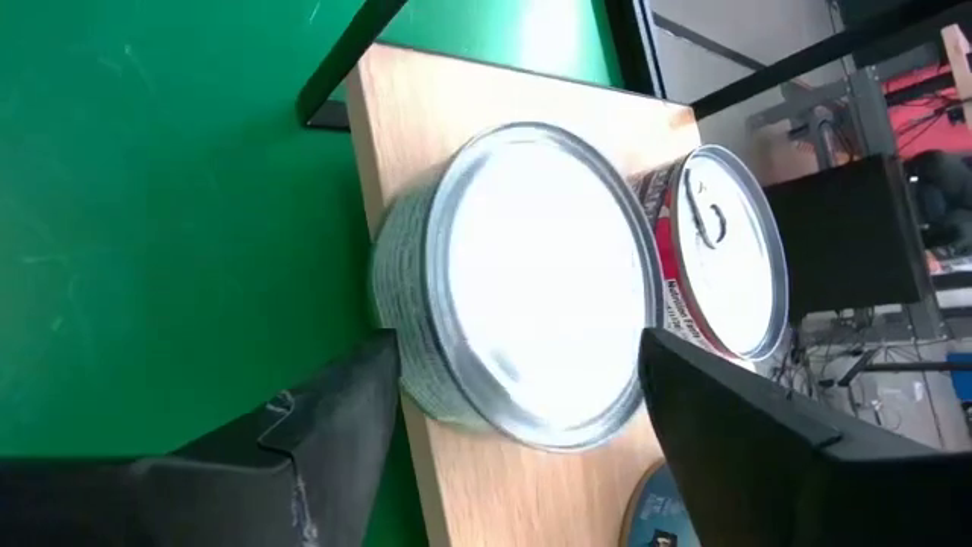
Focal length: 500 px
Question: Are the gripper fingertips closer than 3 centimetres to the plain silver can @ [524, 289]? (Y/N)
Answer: Y.

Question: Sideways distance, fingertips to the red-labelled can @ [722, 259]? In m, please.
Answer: Right 0.080 metres.

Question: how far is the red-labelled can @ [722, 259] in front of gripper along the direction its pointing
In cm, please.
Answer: 8.1 centimetres.

